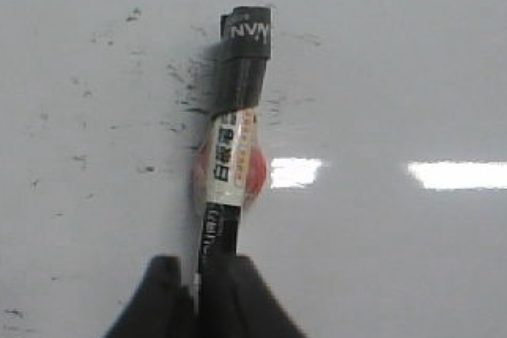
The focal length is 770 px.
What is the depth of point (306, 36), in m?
0.334
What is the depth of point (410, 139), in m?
0.329
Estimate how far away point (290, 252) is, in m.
0.327
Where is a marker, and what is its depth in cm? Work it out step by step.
Location: (243, 55)
Opposite edges: (210, 137), (254, 142)
Size in the image = √((254 − 210)² + (142 − 137)²) = 44 px
Physical size ≈ 1.8 cm
Depth = focal length × physical size ÷ size in the image = 770 × 1.8 ÷ 44 = 31.5 cm
